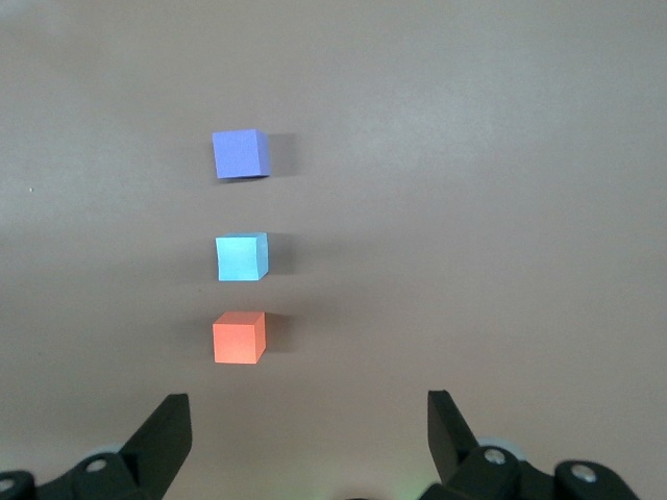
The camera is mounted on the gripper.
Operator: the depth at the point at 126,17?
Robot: About 22.4 inches.
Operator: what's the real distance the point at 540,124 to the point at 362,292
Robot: About 13.6 inches.
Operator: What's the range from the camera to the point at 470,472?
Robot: About 3.9 inches.
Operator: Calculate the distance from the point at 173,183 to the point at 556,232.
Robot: About 22.4 inches.
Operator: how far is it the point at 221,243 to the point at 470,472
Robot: About 19.5 inches.
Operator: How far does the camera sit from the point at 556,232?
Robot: About 22.8 inches.
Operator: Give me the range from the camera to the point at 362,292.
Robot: About 24.3 inches.
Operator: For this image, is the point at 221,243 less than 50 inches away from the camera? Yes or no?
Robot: Yes.
